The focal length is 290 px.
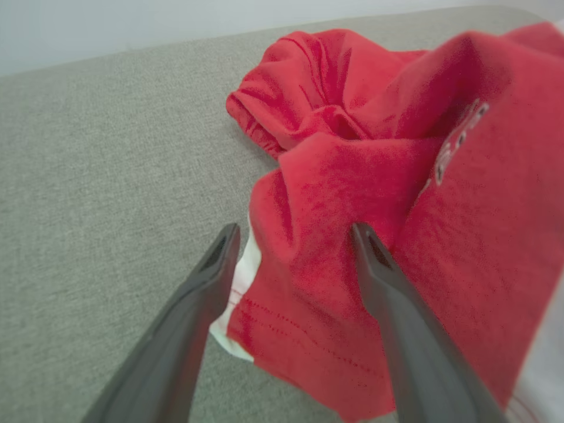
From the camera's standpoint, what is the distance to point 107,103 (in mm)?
197

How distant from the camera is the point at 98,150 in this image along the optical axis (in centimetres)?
16.9

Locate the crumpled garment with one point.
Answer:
[504,205]

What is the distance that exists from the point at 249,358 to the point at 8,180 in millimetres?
158

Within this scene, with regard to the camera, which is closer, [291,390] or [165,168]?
[291,390]

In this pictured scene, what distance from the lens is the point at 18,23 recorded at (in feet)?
1.02

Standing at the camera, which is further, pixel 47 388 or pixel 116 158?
pixel 116 158

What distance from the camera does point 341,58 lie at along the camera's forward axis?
0.18 m

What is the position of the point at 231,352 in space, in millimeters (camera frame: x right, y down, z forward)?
(-21, 58, 116)

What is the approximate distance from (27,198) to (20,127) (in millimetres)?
63

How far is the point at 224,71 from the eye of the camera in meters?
0.23

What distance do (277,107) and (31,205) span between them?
13.7cm

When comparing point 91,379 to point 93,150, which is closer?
point 91,379

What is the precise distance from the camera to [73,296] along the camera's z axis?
0.12m

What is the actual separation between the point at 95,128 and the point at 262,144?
106 mm

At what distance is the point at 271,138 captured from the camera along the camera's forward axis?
0.545ft

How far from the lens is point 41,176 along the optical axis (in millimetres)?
155

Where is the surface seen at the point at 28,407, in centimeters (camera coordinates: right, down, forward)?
(-9.3, 7.2, 9.9)
